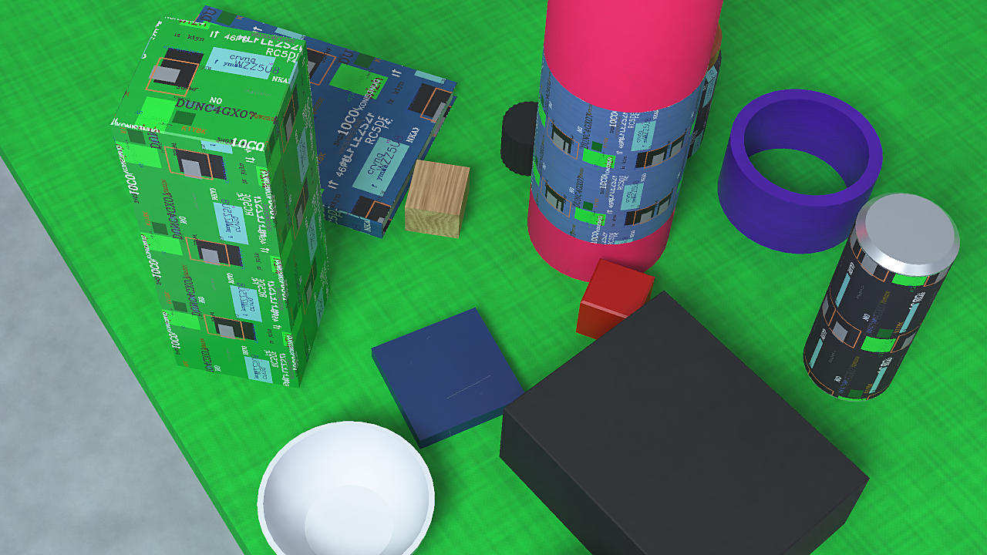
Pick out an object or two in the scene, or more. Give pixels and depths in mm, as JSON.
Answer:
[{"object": "box", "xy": [675, 448], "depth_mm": 741}, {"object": "bowl", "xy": [346, 493], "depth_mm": 776}]

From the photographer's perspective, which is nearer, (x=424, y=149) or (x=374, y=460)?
(x=374, y=460)

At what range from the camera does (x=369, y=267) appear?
867 millimetres

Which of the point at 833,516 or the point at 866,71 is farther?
the point at 866,71

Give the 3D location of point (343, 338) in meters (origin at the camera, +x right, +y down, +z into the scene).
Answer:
(-0.087, 0.035, 0.837)

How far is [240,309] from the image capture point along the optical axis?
0.758m

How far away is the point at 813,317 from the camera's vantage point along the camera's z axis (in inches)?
33.76

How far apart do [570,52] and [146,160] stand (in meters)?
0.216

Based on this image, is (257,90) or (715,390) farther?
(715,390)

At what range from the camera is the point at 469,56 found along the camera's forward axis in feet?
3.176

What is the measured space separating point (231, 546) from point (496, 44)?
2.520 feet

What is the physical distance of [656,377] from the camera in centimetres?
76.5

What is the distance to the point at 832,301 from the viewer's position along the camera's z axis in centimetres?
77.5

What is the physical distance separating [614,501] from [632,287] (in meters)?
0.148

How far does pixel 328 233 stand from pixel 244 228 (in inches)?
7.26

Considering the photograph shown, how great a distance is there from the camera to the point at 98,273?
0.857 metres

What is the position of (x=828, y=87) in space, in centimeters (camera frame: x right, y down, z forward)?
(22.5, -12.7, 96.4)

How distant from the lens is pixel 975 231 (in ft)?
2.950
